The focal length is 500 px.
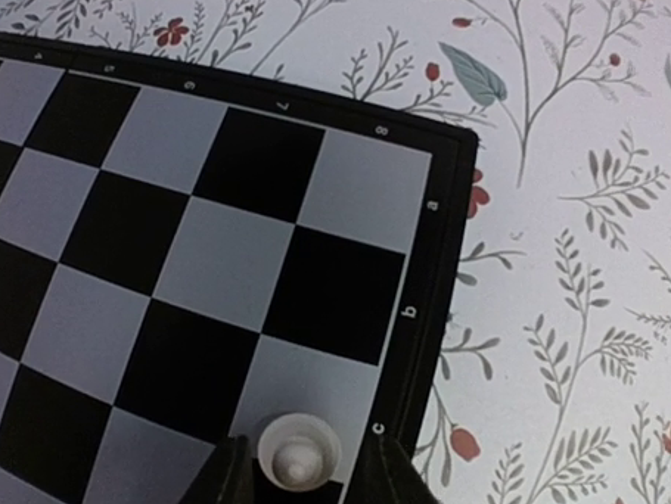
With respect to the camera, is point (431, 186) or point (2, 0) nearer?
point (431, 186)

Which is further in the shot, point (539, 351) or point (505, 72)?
point (505, 72)

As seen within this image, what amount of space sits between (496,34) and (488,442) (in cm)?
15.2

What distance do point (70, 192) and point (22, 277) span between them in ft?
0.098

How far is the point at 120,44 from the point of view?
0.174m

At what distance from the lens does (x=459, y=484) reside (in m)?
0.135

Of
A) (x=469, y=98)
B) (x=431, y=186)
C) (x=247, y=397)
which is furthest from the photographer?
(x=469, y=98)

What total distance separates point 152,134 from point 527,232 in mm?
124

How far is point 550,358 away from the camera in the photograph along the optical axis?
14.7 centimetres

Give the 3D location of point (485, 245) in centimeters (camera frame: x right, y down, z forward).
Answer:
(4.8, -0.2, 15.7)

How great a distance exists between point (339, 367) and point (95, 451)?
2.72 inches

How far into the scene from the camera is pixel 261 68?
0.566ft

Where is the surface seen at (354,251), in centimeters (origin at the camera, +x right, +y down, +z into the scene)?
(0.5, 0.0, 13.7)

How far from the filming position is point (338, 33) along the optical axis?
0.587 ft

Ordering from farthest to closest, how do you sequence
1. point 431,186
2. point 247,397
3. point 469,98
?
point 469,98
point 431,186
point 247,397

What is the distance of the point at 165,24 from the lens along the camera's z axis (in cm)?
17.7

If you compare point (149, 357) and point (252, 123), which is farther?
point (252, 123)

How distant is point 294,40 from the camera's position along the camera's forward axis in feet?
0.580

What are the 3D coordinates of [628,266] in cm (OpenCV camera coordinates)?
(10.3, 0.7, 15.7)

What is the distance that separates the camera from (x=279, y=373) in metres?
0.126

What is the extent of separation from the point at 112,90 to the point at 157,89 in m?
0.016

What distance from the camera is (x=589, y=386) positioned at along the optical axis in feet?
0.473
